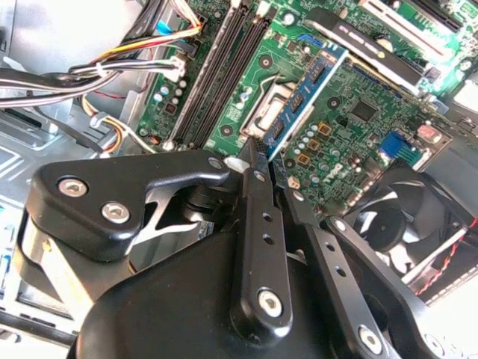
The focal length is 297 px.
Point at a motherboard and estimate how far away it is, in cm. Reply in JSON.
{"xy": [360, 112], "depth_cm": 28.3}
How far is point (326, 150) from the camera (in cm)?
30.5
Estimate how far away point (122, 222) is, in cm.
7.2
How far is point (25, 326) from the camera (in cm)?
21.8
